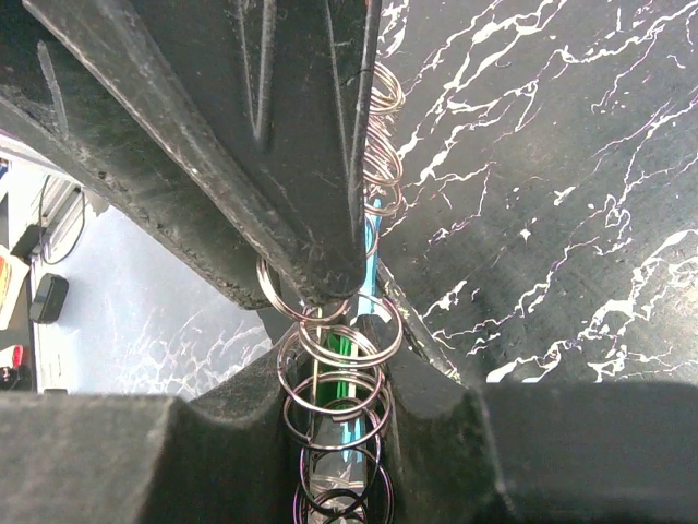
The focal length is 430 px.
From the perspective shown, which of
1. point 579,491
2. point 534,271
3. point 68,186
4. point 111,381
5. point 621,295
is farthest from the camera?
point 68,186

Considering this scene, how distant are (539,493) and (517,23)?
386 millimetres

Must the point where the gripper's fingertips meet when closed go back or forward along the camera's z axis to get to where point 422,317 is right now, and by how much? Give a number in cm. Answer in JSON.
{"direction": "forward", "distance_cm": 17.5}

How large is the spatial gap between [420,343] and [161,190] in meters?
0.255

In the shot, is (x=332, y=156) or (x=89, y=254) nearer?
(x=332, y=156)

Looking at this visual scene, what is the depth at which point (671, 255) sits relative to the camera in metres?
0.242

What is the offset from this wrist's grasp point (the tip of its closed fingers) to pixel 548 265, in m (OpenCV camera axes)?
(0.138, -0.017, 0.131)

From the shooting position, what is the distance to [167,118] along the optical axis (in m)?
0.065

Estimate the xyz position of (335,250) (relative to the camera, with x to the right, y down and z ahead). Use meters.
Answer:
(-0.003, -0.003, 0.084)

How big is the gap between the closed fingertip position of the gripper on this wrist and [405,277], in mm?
198

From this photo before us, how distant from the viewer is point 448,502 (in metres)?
0.042

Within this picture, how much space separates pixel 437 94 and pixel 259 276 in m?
0.307

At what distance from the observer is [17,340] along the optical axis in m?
0.776

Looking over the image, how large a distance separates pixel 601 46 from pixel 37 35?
0.330 meters

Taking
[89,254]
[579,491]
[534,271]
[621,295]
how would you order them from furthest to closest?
[89,254] > [534,271] > [621,295] > [579,491]

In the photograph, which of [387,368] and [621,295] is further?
[621,295]

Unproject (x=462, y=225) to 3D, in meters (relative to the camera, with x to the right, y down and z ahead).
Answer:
(0.085, -0.030, 0.322)

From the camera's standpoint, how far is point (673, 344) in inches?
9.16

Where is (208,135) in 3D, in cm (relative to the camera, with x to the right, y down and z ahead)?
(-2.2, -2.0, 6.7)

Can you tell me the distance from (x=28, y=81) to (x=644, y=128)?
311 millimetres

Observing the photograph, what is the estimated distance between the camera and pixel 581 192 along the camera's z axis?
10.94 inches

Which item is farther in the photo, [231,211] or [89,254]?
[89,254]

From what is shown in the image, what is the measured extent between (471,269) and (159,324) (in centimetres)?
39.6

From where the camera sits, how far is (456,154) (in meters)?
0.339

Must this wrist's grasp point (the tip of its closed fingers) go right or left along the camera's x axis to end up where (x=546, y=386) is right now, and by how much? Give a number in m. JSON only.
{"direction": "right", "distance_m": 0.024}

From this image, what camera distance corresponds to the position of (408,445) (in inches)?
1.88

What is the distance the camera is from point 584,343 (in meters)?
0.258
